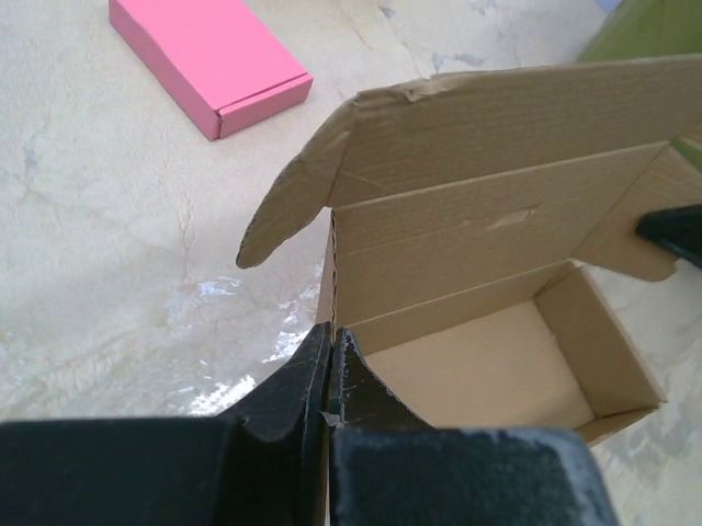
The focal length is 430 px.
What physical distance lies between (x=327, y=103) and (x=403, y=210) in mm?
224

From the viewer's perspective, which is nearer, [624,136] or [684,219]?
[624,136]

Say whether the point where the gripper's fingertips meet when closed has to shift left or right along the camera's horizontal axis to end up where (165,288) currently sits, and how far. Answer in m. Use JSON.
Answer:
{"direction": "left", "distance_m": 0.103}

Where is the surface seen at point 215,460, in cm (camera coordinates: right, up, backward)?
(-1.1, -1.6, -3.4)

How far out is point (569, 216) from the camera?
0.212 m

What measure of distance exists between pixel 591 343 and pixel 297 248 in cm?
19.9

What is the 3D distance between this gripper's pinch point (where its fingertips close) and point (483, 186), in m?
0.078

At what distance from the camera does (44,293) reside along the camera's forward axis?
22.5 centimetres

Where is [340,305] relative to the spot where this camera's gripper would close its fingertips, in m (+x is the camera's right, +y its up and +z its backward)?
(0.000, 0.007, -0.042)

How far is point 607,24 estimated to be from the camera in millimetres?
379

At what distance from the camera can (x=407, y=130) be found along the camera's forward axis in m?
0.119

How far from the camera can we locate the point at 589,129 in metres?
0.156

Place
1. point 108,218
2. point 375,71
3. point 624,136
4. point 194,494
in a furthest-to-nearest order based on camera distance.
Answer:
1. point 375,71
2. point 108,218
3. point 624,136
4. point 194,494

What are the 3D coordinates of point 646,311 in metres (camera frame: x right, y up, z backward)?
(0.245, -0.038, -0.359)

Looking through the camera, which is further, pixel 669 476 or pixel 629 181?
pixel 669 476

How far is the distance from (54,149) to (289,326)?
17.9 cm

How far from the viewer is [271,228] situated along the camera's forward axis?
126mm

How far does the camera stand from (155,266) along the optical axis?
0.248 meters

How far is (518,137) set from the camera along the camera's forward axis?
0.142 m

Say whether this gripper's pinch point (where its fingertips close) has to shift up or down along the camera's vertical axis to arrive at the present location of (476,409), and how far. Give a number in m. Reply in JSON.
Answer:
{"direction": "down", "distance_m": 0.064}

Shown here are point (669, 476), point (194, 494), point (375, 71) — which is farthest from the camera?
point (375, 71)

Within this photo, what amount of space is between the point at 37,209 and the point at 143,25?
5.61 inches

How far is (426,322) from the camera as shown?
0.828 feet

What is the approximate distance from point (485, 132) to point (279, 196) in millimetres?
67

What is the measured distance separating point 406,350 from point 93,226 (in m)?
0.199

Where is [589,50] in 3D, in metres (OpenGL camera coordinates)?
(0.214, 0.200, -0.391)

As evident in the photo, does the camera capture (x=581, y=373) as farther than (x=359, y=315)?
Yes
